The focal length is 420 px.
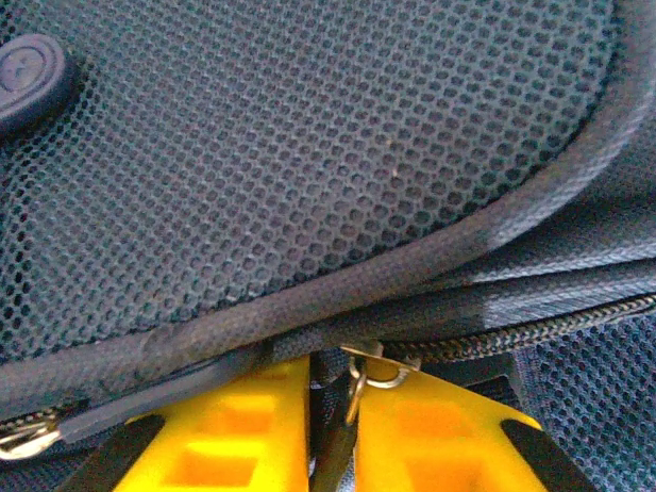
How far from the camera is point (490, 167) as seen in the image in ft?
0.209

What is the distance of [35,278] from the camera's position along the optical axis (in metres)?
0.081

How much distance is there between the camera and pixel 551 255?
0.066 meters

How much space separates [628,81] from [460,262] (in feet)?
0.122

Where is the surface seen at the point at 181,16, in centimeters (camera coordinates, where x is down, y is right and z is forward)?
(-5.1, -3.3, 9.1)

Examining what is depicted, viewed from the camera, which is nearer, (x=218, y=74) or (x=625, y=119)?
(x=625, y=119)

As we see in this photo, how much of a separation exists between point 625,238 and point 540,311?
0.017 metres

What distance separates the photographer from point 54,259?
8.0 centimetres

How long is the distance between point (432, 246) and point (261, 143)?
4.0 cm

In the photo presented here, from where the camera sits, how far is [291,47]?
86 millimetres

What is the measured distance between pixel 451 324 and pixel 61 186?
3.20 inches

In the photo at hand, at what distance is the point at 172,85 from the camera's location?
3.42 inches

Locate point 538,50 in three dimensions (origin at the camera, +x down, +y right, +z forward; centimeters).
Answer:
(-3.1, 3.4, 6.5)

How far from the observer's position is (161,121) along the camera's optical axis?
0.085 metres

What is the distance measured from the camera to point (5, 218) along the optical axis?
84 mm

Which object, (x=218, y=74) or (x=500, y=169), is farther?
(x=218, y=74)
